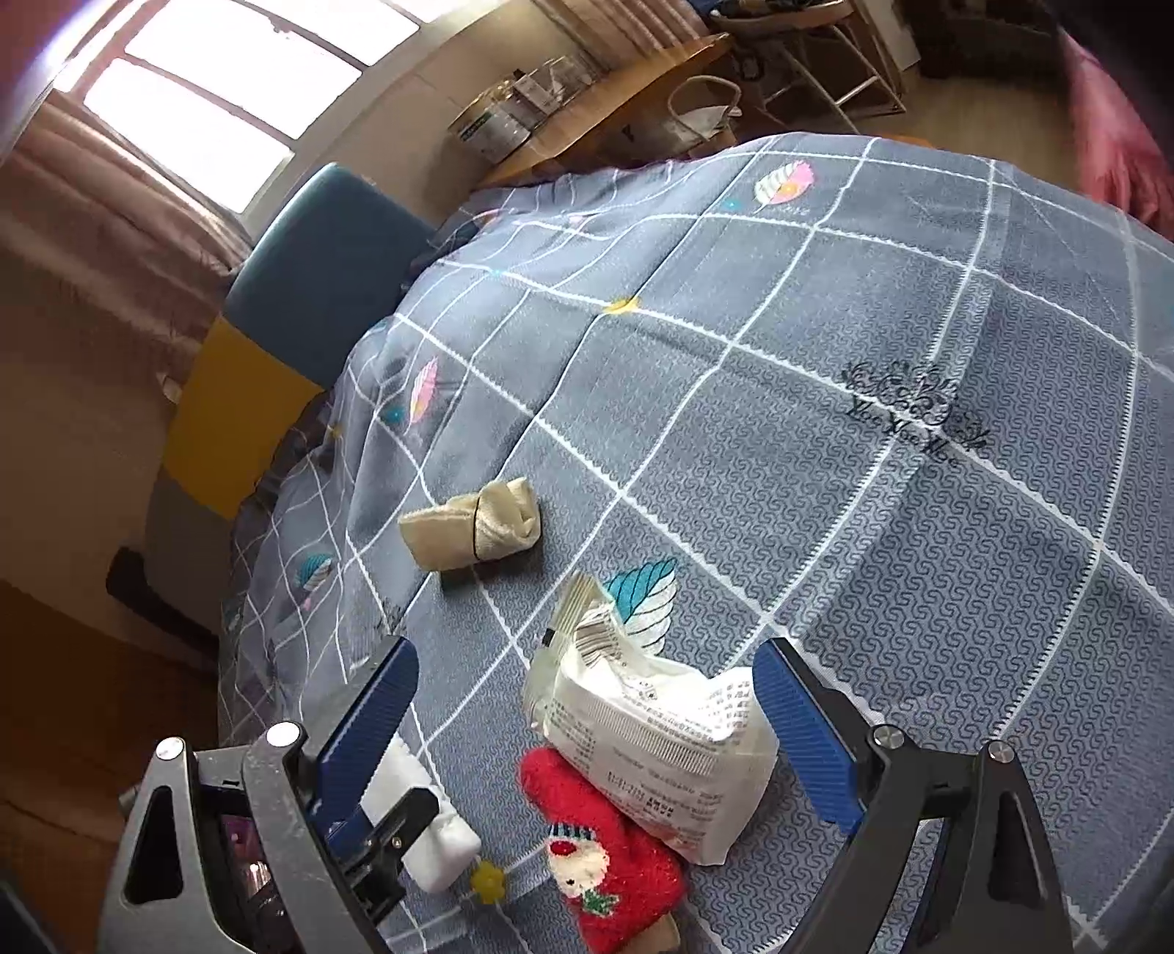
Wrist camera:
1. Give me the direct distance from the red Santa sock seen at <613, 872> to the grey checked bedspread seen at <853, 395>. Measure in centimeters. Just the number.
22.2
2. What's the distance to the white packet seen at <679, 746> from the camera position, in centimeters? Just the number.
13.4
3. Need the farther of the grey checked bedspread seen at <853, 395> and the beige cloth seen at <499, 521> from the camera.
beige cloth
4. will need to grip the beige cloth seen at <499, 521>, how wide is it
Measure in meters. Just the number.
0.046
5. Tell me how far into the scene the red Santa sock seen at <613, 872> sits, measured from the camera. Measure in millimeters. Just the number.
127
